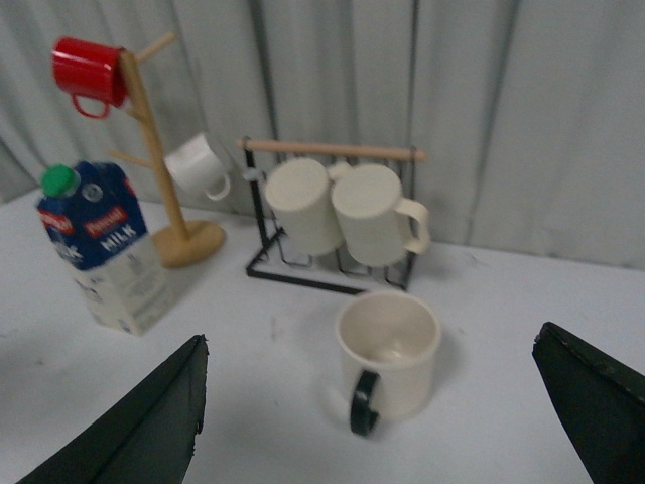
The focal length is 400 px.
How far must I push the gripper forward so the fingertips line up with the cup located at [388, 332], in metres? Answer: 0.252 metres
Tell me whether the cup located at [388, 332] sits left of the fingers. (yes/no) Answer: No
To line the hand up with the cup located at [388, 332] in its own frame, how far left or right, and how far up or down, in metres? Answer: Right 0.061 metres, down 0.226 metres
